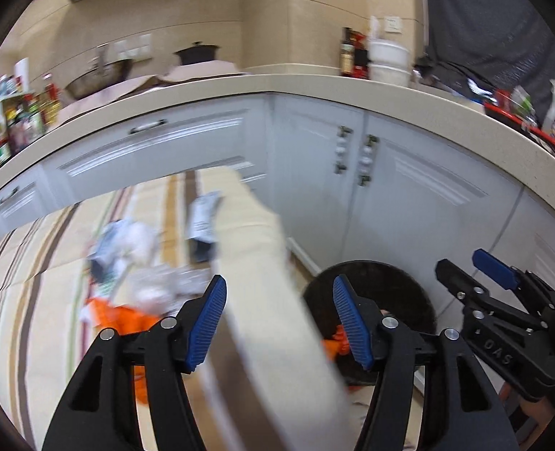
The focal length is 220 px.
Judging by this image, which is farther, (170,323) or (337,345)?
(337,345)

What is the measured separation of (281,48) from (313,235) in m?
0.747

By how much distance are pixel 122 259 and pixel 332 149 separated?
505 millimetres

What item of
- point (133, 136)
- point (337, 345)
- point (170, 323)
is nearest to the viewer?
point (170, 323)

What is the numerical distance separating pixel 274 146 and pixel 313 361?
74.0 centimetres

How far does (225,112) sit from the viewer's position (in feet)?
2.057

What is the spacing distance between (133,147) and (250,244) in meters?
0.552

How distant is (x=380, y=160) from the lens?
412mm

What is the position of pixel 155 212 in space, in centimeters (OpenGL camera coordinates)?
(-18.5, 2.0, -30.4)

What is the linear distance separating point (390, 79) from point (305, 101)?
1.345ft

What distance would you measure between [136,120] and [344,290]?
26.49 inches

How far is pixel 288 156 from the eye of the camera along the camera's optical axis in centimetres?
72.1

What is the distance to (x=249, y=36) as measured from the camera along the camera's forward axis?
823 mm

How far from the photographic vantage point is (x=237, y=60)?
973mm

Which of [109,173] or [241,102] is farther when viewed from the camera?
[241,102]

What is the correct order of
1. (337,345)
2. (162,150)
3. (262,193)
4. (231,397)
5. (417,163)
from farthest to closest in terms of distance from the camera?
(262,193)
(162,150)
(337,345)
(417,163)
(231,397)

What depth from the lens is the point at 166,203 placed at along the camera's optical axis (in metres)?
0.325

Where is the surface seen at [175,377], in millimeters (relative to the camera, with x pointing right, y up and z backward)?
(-31, -46, -50)

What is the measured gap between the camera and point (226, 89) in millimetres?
570

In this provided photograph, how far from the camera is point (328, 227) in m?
0.664

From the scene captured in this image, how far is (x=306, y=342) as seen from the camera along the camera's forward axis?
159 millimetres

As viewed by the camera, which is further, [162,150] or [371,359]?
[162,150]

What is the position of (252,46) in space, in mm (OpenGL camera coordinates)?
(-128, 889, -840)
